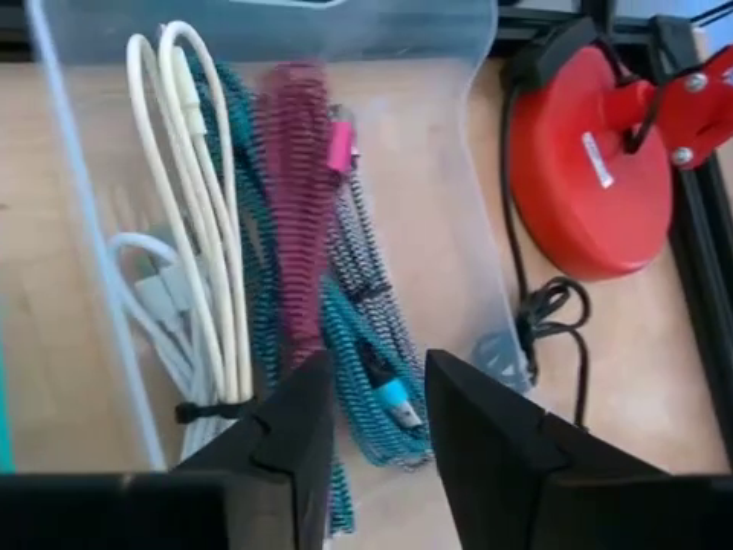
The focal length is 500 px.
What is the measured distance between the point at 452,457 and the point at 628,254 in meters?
0.26

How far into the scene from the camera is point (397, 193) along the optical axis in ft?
0.77

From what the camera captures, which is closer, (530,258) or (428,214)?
(428,214)

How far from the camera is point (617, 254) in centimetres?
30.0

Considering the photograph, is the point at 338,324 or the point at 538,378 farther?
the point at 538,378

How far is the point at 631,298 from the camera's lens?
0.35 m

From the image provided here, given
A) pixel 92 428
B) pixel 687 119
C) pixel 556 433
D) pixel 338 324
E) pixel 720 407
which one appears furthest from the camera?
pixel 720 407

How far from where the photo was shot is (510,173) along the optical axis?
289mm

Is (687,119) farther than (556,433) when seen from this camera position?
Yes

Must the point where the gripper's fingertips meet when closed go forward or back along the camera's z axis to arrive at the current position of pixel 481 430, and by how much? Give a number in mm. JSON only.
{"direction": "back", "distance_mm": 34}

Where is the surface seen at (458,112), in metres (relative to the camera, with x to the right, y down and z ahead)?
(0.049, -0.087, 0.269)

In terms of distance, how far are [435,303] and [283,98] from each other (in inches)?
4.75

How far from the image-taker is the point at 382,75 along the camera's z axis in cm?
24.0

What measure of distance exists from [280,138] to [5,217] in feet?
0.29

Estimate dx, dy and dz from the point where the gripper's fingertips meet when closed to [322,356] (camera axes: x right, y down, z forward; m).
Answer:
(-0.011, -0.004, -0.008)

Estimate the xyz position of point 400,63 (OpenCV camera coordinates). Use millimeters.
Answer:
(17, -105, 248)

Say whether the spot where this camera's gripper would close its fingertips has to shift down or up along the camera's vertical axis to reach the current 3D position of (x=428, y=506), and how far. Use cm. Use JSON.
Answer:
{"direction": "down", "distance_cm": 8.3}

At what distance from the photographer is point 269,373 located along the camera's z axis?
0.545 ft

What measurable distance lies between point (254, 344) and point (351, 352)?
0.116 feet

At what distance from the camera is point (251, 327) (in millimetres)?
166

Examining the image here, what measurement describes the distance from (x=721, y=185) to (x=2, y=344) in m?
0.49

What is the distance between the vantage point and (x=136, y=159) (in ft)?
0.55

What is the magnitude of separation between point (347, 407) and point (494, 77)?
0.21 m

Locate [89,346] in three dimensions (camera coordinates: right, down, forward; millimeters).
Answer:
(-89, 23, 151)

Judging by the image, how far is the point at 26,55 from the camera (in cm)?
15.1

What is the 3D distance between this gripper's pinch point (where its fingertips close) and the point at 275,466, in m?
0.05

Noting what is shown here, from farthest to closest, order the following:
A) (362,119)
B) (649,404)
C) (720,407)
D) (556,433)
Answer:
(720,407)
(649,404)
(362,119)
(556,433)
